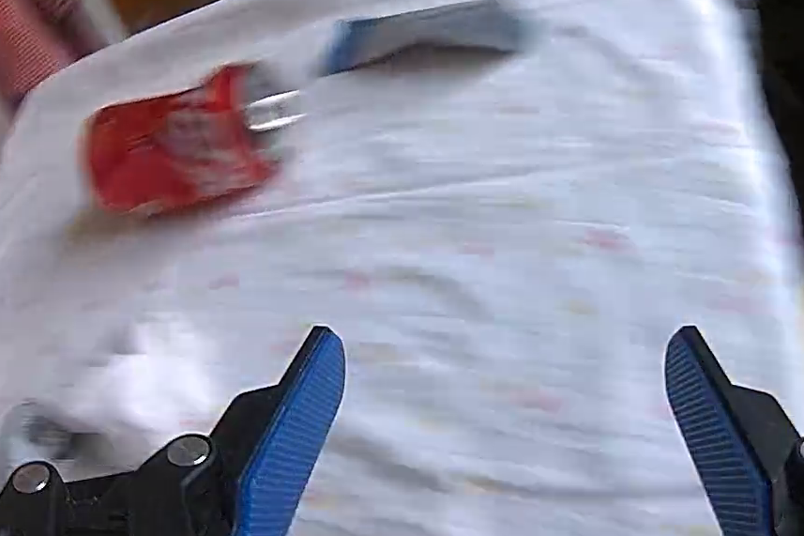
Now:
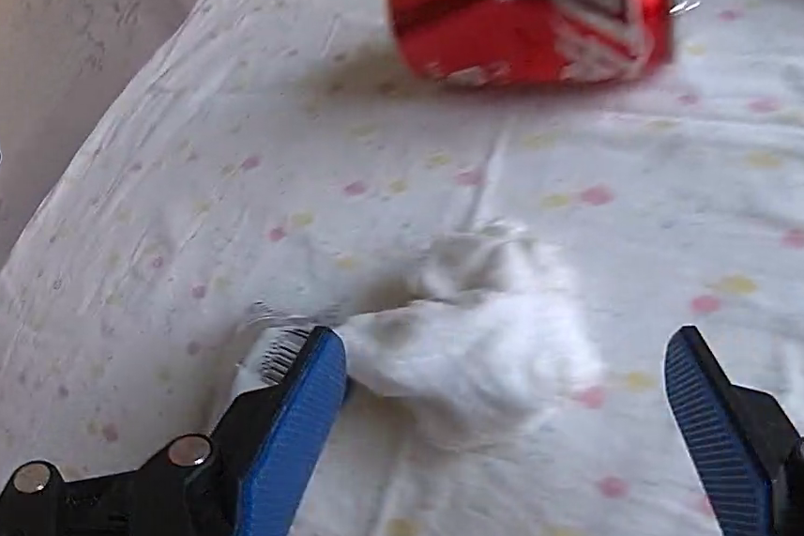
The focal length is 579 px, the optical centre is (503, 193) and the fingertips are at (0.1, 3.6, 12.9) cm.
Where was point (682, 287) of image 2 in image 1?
[271, 337]
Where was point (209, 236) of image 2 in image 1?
[11, 361]
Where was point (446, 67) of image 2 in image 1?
[128, 205]
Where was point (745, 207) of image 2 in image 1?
[321, 267]
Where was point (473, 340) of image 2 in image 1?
[106, 384]
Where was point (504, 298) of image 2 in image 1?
[132, 357]
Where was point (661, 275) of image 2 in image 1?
[259, 331]
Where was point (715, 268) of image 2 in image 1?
[295, 318]
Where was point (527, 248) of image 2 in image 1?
[160, 325]
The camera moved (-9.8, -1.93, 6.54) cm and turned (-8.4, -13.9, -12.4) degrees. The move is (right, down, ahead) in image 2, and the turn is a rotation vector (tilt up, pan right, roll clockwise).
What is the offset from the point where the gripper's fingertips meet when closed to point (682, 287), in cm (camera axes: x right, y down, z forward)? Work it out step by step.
Match in image 1: (271, 337)
Lens distortion: too large to triangulate
Depth by eye ≈ 16.7 cm
Right of the camera ≈ 5.4 cm
Down from the camera ≈ 2.9 cm
From the fingertips = (right, down, depth) - fingertips = (5.4, 2.9, 16.7) - (0.1, 3.6, 12.9) = (5.3, -0.7, 3.8) cm
Would the fingertips close on that exact spot? no
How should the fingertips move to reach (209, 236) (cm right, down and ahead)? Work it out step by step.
Match in image 1: (11, 361)
Lens distortion: too large to triangulate
Depth by eye ≈ 23.7 cm
Right of the camera ≈ -13.3 cm
Down from the camera ≈ 1.9 cm
From the fingertips = (right, down, depth) - fingertips = (-13.3, 1.9, 23.7) - (0.1, 3.6, 12.9) = (-13.4, -1.7, 10.8) cm
Would the fingertips close on that exact spot? no
